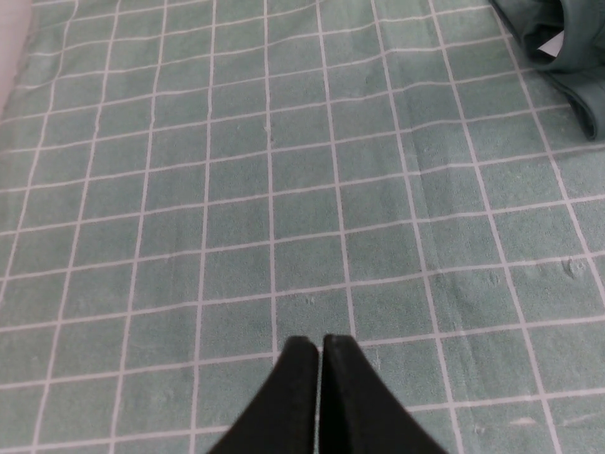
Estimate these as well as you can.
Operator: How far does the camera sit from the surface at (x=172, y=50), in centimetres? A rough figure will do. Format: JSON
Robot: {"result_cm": 50}
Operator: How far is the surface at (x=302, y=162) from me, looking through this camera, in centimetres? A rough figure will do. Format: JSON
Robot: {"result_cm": 41}
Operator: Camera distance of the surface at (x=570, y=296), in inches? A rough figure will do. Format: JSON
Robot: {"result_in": 13}
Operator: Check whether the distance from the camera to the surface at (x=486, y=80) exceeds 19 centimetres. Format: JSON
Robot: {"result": true}
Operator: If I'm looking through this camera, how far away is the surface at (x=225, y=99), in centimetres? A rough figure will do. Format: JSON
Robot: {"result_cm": 46}
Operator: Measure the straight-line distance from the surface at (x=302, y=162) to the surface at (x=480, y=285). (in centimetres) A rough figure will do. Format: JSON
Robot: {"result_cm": 15}
